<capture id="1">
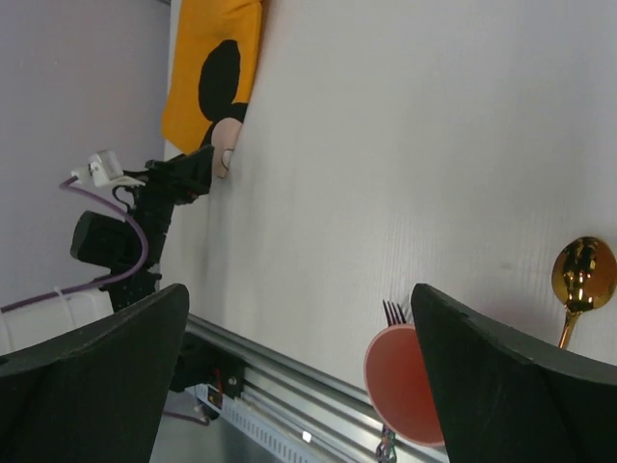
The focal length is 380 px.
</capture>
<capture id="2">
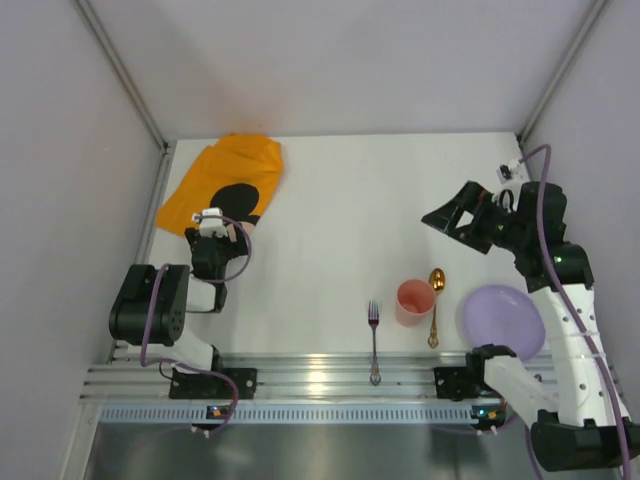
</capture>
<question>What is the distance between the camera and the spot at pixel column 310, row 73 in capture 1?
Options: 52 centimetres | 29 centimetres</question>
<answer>52 centimetres</answer>
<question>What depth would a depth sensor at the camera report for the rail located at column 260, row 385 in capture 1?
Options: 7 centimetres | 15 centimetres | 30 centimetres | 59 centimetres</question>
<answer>59 centimetres</answer>
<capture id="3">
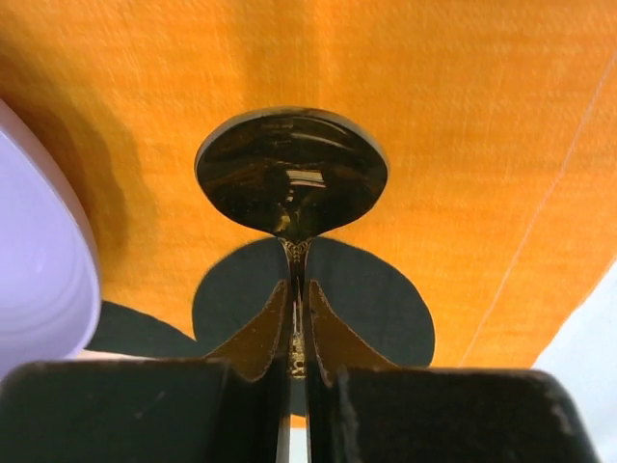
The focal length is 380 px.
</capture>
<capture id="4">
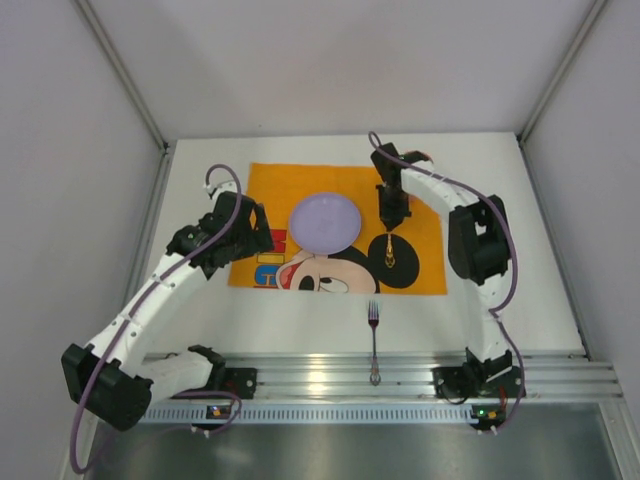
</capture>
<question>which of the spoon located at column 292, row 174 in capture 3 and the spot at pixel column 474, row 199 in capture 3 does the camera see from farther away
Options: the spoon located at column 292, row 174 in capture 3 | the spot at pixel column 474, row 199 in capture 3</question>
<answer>the spot at pixel column 474, row 199 in capture 3</answer>
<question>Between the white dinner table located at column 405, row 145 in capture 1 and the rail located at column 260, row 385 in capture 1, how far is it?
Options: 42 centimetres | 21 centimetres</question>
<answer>42 centimetres</answer>
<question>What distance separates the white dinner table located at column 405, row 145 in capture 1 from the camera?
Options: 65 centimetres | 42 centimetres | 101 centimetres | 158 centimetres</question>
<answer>42 centimetres</answer>
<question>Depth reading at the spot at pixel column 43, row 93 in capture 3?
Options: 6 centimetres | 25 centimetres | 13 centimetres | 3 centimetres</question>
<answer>13 centimetres</answer>
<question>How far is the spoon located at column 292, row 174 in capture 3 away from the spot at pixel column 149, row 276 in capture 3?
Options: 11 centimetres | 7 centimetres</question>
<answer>11 centimetres</answer>
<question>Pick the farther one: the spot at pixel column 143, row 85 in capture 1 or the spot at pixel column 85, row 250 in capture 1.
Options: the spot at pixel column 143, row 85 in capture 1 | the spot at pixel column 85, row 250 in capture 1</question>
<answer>the spot at pixel column 143, row 85 in capture 1</answer>
